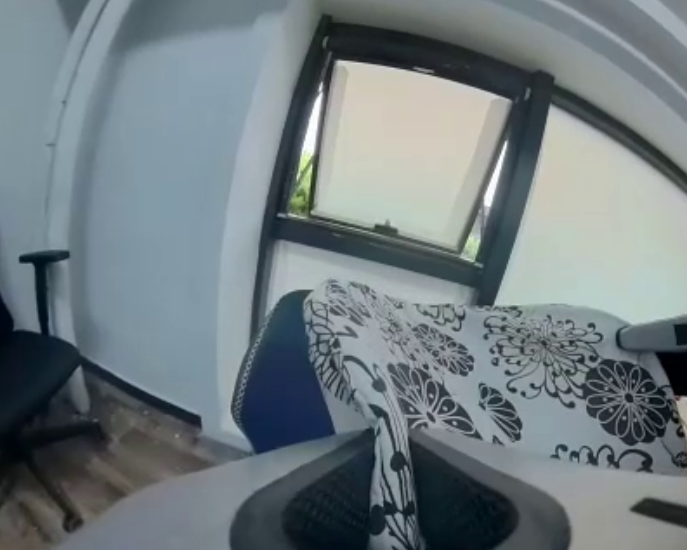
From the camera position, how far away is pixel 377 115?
106.6cm

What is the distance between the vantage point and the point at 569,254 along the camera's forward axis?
0.894 metres

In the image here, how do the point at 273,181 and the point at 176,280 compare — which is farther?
the point at 273,181

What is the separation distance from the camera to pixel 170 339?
0.898 metres

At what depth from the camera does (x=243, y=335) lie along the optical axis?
41.09 inches

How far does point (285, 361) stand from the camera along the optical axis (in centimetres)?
46.7

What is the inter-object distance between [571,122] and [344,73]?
3.277 ft

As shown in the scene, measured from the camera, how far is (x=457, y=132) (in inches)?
39.77

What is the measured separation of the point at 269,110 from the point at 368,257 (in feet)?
2.065

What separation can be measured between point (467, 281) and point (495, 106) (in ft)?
2.526

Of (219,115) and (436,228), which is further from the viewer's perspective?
(436,228)

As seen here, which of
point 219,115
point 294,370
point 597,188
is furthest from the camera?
point 597,188

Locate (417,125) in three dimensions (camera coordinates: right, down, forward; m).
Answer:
(0.300, -0.657, 1.043)

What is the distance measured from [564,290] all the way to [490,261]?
1.474 feet

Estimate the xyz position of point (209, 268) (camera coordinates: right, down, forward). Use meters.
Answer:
(-0.428, -0.027, 0.812)

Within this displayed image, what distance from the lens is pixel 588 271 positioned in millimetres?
884

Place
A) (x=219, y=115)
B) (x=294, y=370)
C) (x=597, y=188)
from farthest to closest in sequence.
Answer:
(x=597, y=188) → (x=219, y=115) → (x=294, y=370)

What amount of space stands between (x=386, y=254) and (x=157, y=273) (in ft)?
2.754

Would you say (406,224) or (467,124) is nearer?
(467,124)

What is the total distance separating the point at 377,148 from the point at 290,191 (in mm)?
439

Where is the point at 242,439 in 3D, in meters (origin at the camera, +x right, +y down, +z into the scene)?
(-0.424, 0.640, 0.911)

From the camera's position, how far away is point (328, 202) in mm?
1308

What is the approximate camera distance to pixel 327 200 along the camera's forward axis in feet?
4.283
